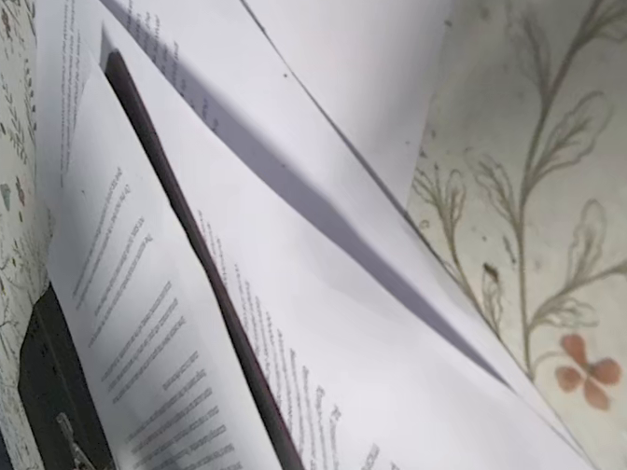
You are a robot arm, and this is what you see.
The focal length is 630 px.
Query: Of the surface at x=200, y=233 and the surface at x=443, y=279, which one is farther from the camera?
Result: surface at x=200, y=233
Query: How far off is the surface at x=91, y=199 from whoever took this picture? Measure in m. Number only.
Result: 0.287
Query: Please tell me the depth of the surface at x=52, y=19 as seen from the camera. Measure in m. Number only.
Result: 0.277
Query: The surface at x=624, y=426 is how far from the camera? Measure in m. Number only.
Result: 0.095
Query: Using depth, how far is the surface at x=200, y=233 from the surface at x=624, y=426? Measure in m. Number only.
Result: 0.144
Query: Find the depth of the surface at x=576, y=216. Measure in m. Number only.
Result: 0.092
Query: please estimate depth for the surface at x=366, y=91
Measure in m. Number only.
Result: 0.126
